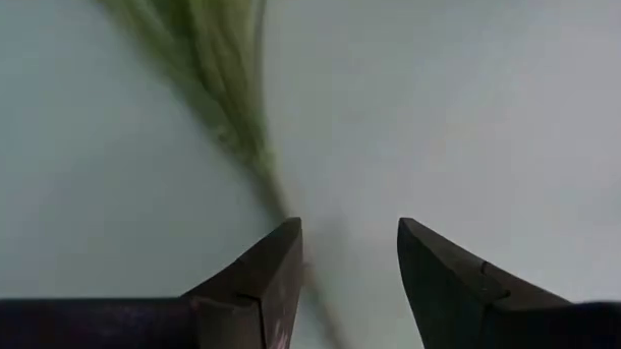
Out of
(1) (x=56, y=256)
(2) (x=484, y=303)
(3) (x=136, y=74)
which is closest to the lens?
(2) (x=484, y=303)

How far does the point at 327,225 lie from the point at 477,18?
0.485 ft

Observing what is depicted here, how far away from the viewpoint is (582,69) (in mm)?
192

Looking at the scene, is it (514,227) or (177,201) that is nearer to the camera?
(177,201)

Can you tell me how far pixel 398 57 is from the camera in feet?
0.56

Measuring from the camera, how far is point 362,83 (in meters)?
0.16

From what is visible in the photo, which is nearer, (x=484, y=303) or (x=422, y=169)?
(x=484, y=303)

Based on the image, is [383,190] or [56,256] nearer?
[56,256]

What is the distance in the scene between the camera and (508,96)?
178 mm

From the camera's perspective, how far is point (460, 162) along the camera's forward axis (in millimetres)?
164

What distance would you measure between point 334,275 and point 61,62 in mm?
144

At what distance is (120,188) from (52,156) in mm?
28

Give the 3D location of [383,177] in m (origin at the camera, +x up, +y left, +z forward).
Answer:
(-0.001, -0.034, 0.154)

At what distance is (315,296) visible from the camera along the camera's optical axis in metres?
0.14

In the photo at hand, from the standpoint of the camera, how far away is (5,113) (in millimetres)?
130

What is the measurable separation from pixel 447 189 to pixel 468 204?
0.01m

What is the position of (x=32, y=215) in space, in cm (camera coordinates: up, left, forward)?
(-1.5, 10.3, 12.4)

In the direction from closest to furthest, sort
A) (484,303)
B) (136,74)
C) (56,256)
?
(484,303), (56,256), (136,74)

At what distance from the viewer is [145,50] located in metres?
0.15

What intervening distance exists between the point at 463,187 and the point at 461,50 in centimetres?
7.7

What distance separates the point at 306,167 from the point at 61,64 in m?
0.11

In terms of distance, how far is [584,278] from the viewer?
163 mm

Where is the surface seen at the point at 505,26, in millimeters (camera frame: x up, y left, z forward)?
(86, -114, 187)
